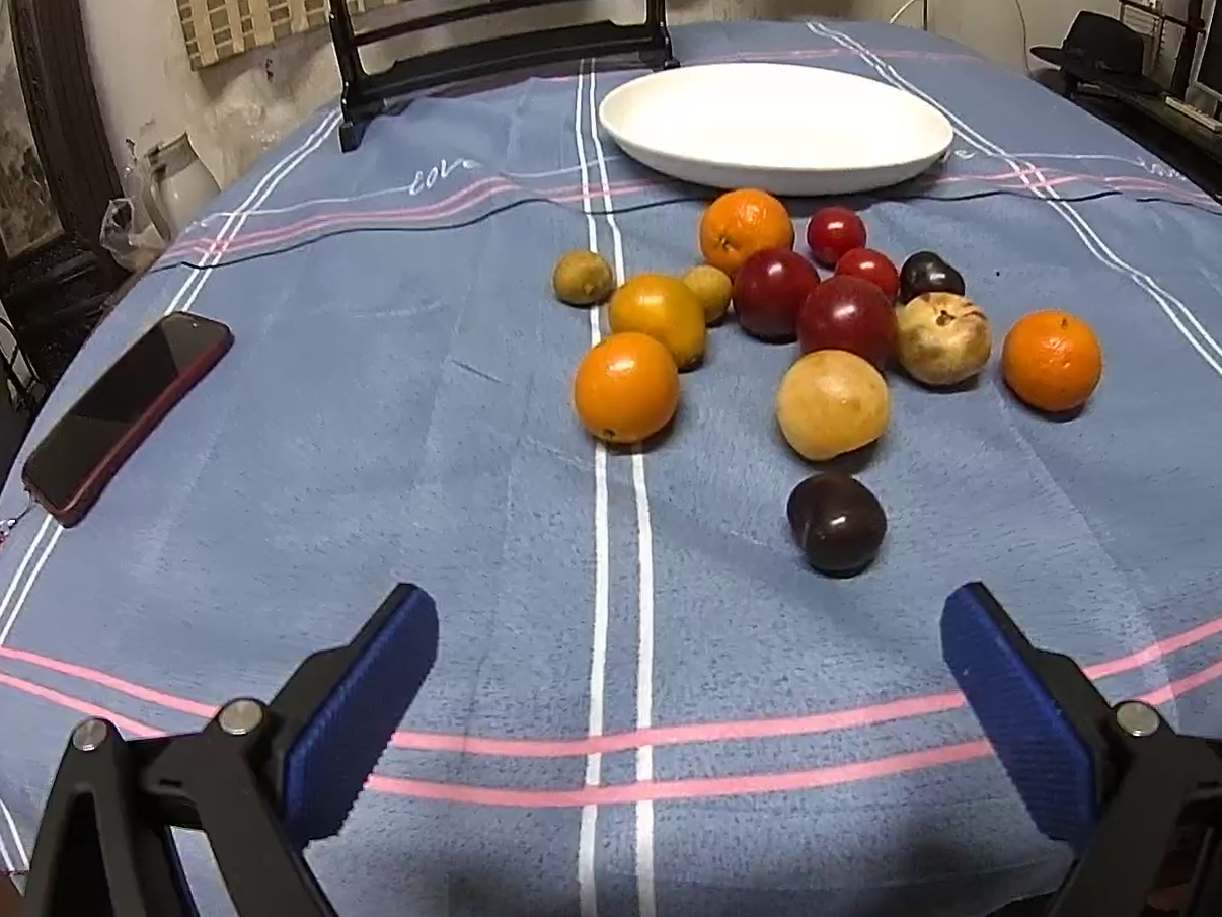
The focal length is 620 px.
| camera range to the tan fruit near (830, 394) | 8 inches. |
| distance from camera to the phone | 11 inches. |
